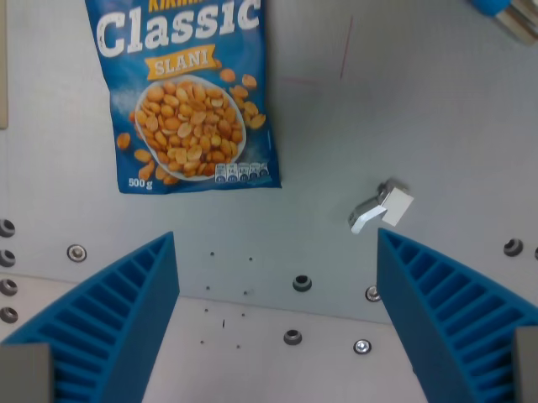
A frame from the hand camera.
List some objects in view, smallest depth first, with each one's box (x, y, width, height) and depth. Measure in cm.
- blue peanut bag: [86, 0, 194, 194], 38.1 cm
- beige wooden strip: [496, 7, 42, 38], 39.5 cm
- beige wooden strip: [0, 0, 8, 128], 41.3 cm
- silver metal latch: [348, 179, 66, 55], 43.2 cm

